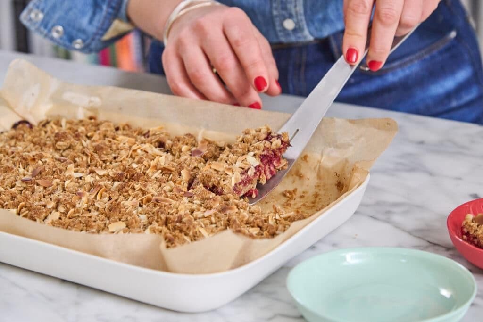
1. What distance separates the metal spatula from the camera?
83.8cm
2. What distance separates point column 425, row 172 from the camera?
86.4cm
3. What distance separates point column 42, row 135 from the camera?
90.5cm
4. What distance separates point column 401, row 254 from the camera?
67.4cm
